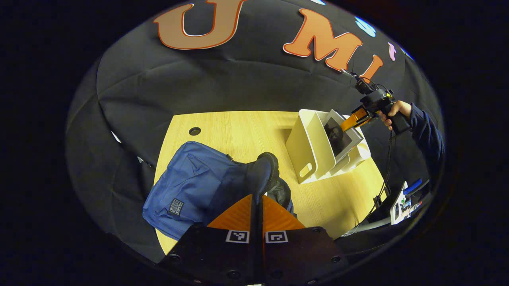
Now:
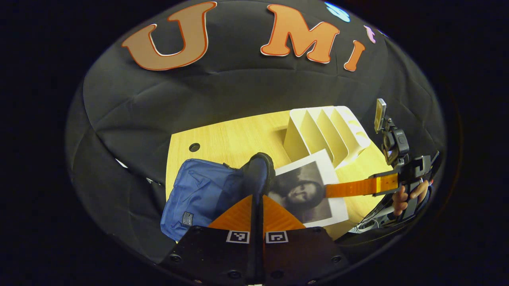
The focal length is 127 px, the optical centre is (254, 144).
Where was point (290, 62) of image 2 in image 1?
[308, 64]
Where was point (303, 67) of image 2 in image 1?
[319, 71]
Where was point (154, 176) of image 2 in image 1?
[145, 156]
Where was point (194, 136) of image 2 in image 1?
[196, 120]
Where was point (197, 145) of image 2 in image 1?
[198, 130]
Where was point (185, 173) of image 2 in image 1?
[183, 156]
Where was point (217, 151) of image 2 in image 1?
[218, 139]
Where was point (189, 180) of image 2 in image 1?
[186, 164]
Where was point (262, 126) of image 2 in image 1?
[267, 121]
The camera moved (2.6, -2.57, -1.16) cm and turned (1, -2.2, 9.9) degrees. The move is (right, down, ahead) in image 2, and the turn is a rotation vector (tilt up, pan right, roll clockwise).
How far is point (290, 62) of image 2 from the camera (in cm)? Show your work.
Same point in image 1: (308, 64)
Lens distortion: too large to triangulate
Estimated depth ~ 44.4 cm
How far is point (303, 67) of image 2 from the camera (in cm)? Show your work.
Same point in image 1: (319, 71)
Lens distortion: too large to triangulate
Estimated depth ~ 47.3 cm
